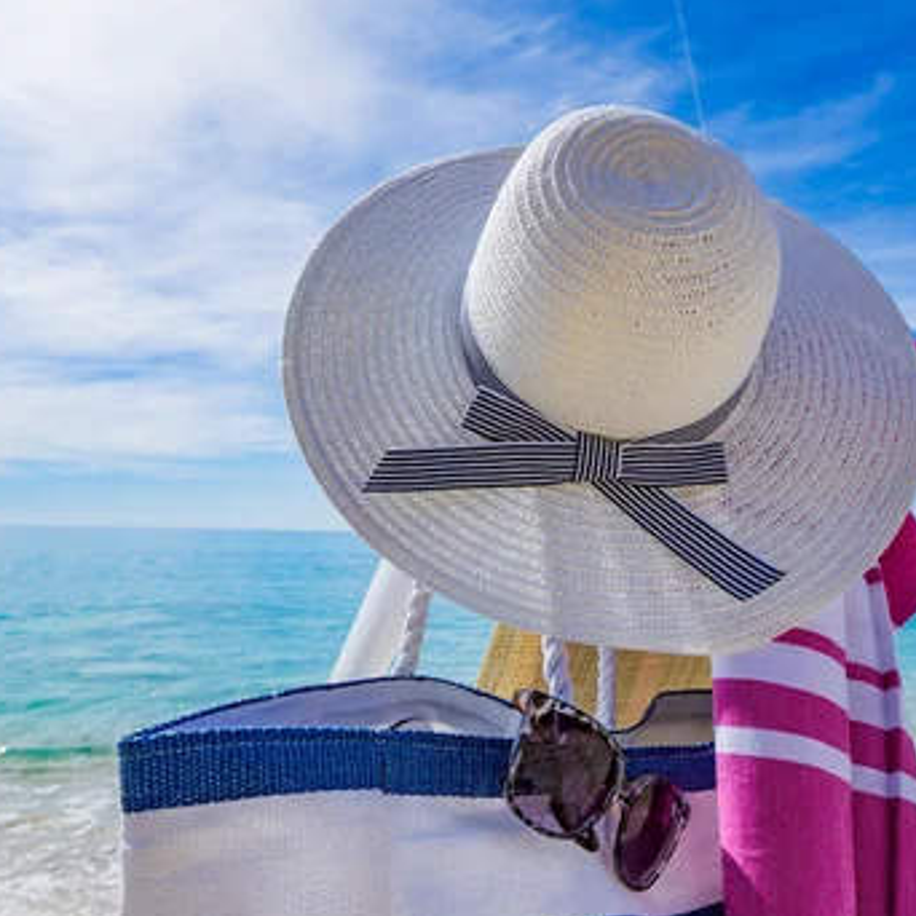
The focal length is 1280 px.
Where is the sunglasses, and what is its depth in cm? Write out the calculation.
Position in the image: (590, 788)
Opposite edges: (515, 705), (668, 861)
Apparent span = √((668 − 515)² + (861 − 705)²) = 219 px
True span ≈ 11.5 cm
Depth = focal length × true span ÷ apparent span = 1280 × 11.5 ÷ 219 = 67.2 cm
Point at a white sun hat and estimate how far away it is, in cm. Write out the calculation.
Position in the image: (609, 387)
Opposite edges: (293, 301), (914, 478)
Apparent span = √((914 − 293)² + (478 − 301)²) = 646 px
True span ≈ 37.4 cm
Depth = focal length × true span ÷ apparent span = 1280 × 37.4 ÷ 646 = 74.1 cm
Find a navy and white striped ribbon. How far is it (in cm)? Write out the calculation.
Position in the image: (595, 467)
Opposite edges: (392, 451), (783, 574)
Apparent span = √((783 − 392)² + (574 − 451)²) = 410 px
True span ≈ 23.7 cm
Depth = focal length × true span ÷ apparent span = 1280 × 23.7 ÷ 410 = 74.0 cm
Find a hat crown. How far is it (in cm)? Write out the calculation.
Position in the image: (625, 274)
Opposite edges: (590, 432), (660, 116)
Apparent span = √((660 − 590)² + (432 − 116)²) = 324 px
True span ≈ 18.1 cm
Depth = focal length × true span ÷ apparent span = 1280 × 18.1 ÷ 324 = 71.5 cm
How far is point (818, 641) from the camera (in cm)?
79.8
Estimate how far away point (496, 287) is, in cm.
72.6
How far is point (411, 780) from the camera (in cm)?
64.0
